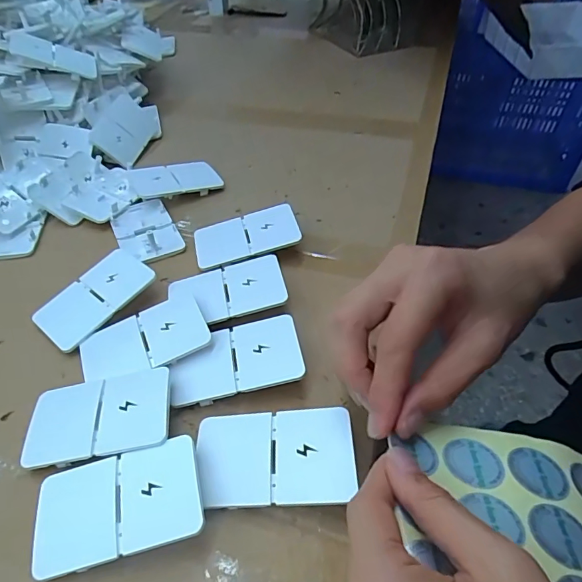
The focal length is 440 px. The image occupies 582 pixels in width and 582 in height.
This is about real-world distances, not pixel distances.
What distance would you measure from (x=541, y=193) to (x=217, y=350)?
5.854 feet

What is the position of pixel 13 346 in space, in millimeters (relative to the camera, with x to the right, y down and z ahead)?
(-202, 40, 299)

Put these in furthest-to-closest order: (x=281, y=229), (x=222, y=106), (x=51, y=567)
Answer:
(x=222, y=106)
(x=281, y=229)
(x=51, y=567)

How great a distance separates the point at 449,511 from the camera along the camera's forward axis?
0.164 m

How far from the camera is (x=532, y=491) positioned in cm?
20.4

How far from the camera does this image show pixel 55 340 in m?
0.295

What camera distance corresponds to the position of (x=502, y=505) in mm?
195

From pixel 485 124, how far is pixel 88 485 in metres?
1.844

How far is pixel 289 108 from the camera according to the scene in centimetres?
58.7

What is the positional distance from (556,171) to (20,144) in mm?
1834

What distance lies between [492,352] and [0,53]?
55.1 cm

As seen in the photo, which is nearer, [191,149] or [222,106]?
[191,149]

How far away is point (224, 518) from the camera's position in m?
0.220

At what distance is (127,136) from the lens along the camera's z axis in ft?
1.613

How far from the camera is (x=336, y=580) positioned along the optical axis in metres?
0.203

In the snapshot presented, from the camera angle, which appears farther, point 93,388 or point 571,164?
point 571,164

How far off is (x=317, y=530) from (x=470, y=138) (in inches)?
69.31

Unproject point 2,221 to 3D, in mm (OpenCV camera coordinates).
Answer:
(-266, -64, 386)

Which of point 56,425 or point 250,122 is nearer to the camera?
point 56,425

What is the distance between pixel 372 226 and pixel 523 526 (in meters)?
0.277

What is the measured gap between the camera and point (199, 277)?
339 millimetres

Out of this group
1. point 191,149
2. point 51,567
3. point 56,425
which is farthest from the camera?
point 191,149

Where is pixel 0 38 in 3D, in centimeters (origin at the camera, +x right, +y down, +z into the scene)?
(-32.3, -28.0, 48.1)
